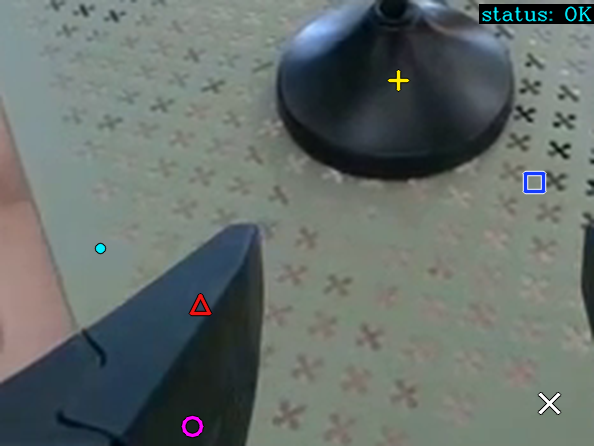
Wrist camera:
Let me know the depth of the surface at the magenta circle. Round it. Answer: 8 centimetres.
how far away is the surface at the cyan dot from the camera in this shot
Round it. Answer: 21 centimetres.
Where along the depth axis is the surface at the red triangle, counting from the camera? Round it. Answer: 8 centimetres.
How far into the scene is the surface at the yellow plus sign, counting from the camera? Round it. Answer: 22 centimetres.
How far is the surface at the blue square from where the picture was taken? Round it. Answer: 21 centimetres.
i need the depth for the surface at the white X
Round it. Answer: 18 centimetres.
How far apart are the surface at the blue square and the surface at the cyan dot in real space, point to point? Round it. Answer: 11 centimetres.
